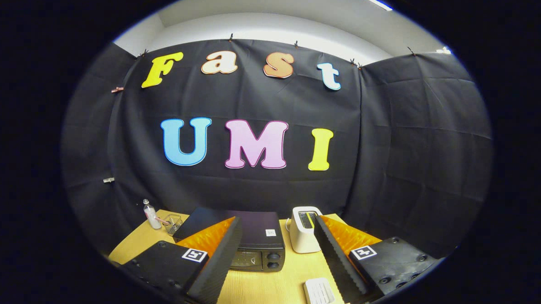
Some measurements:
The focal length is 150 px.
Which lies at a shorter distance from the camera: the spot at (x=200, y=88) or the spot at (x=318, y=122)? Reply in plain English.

Closer: the spot at (x=200, y=88)

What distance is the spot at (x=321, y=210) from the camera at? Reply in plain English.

Estimated at 98.4 cm.

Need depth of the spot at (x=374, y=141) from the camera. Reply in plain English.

It's roughly 94.2 cm from the lens.

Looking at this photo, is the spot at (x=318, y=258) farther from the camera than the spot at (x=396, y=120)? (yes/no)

no

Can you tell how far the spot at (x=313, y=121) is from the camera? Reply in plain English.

Its depth is about 93.4 cm.

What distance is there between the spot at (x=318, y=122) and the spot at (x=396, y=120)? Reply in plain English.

The distance is about 60.9 cm.

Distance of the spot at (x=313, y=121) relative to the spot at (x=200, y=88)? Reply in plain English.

Estimated: 76.7 cm.

